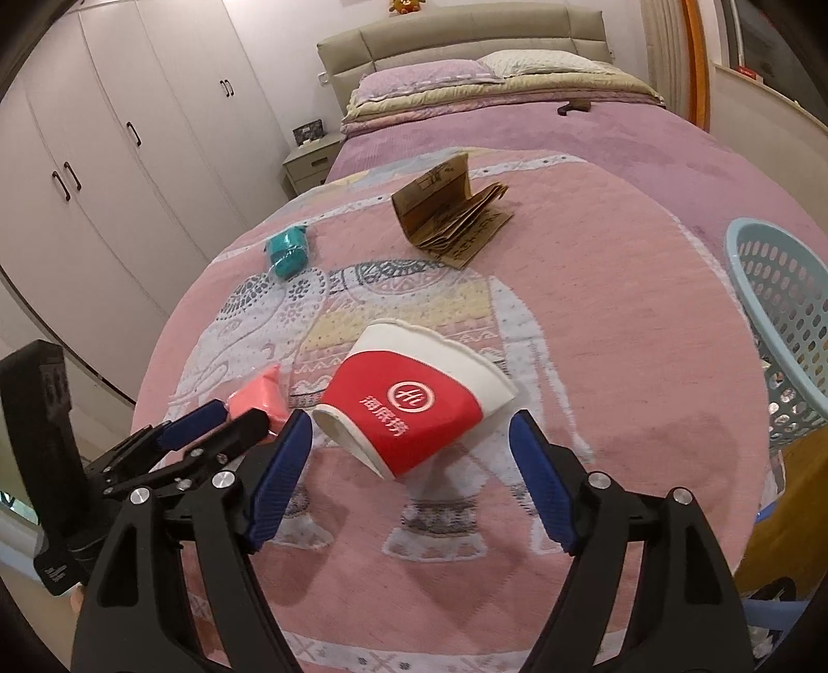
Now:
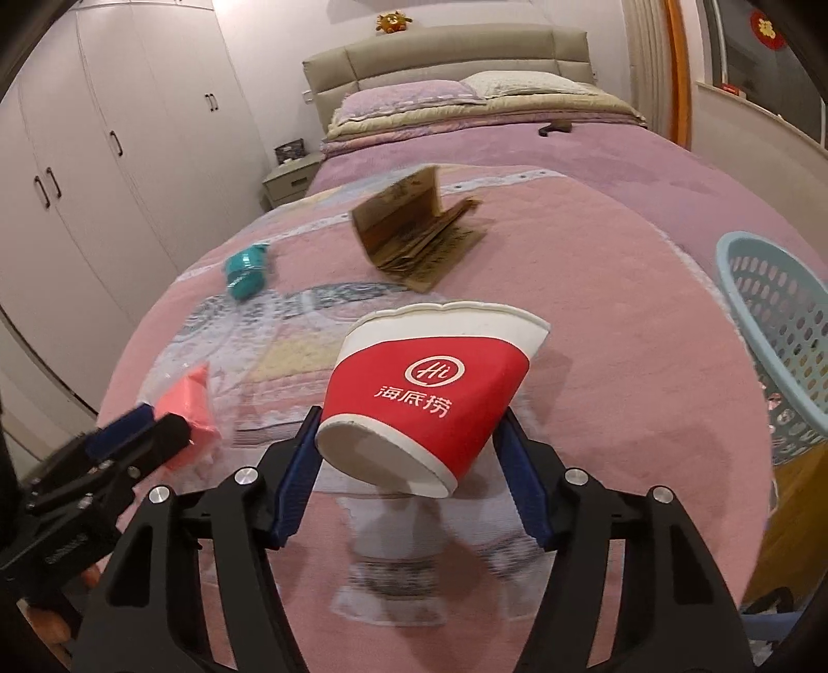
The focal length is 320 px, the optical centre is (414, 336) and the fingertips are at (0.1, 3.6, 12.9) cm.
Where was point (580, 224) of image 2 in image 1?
[598, 208]
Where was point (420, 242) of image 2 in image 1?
[455, 224]
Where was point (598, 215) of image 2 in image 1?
[615, 200]
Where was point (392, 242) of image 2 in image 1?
[429, 223]
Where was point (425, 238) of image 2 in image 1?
[459, 221]
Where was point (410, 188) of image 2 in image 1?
[443, 174]
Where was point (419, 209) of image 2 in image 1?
[452, 193]
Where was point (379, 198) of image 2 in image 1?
[416, 184]
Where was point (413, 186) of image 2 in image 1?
[447, 172]
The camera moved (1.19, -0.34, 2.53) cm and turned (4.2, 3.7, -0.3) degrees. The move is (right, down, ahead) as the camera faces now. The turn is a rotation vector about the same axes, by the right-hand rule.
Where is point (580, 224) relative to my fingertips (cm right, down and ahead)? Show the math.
Same point in image 1: (598, 208)
Lens distortion: too large to triangulate
Depth ≈ 21.7 cm
Right of the camera ≈ 13.1 cm
Down from the camera ≈ -8.9 cm
From the fingertips = (right, down, depth) − fingertips = (13.1, -8.9, 21.7) − (0.1, 3.6, 12.9) = (13.0, -12.5, 8.8) cm
Would the fingertips close on that exact spot? no
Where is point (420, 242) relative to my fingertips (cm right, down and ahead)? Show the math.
Same point in image 1: (455, 224)
Lens distortion: too large to triangulate
Depth ≈ 21.6 cm
Right of the camera ≈ 0.5 cm
Down from the camera ≈ -6.6 cm
From the fingertips = (right, down, depth) − fingertips = (0.5, -6.6, 21.6) − (0.1, 3.6, 12.9) = (0.4, -10.2, 8.7) cm
Would the fingertips close on that exact spot? no
